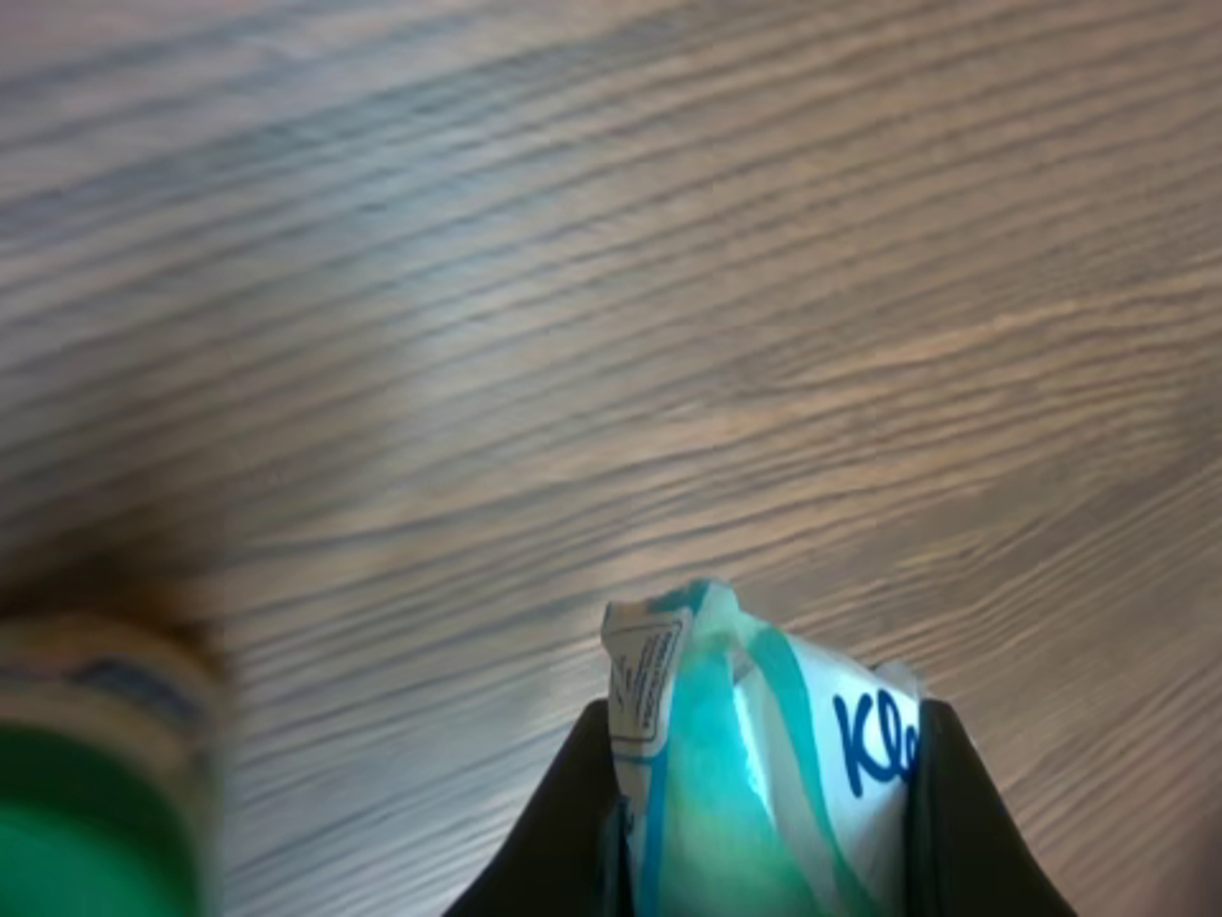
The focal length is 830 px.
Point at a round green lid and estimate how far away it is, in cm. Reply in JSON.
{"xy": [42, 836], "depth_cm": 10.8}
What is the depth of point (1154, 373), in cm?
30.6
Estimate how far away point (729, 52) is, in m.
0.222
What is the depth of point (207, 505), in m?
0.184
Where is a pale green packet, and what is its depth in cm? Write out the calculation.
Location: (759, 729)
Endpoints: (612, 748), (915, 748)
Size in the image = 915 - 612 = 303 px
Real size: about 2.9 cm
Depth = focal length * real size / size in the image = 830 * 2.9 / 303 = 7.9 cm
